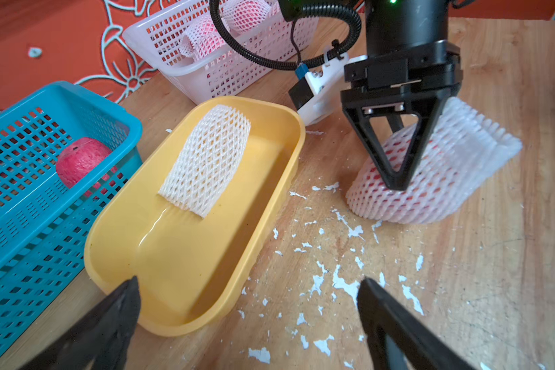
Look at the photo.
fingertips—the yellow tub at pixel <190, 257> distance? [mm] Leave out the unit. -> 177
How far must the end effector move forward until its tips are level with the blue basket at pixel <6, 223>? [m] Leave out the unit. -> 0.202
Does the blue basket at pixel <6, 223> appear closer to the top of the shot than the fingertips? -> yes
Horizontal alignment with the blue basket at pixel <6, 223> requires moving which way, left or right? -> left
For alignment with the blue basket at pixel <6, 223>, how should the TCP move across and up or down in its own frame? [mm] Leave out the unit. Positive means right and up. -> -365, -144
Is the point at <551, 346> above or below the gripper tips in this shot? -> below
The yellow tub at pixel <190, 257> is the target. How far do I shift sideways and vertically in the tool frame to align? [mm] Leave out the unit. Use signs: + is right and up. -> -66, -115
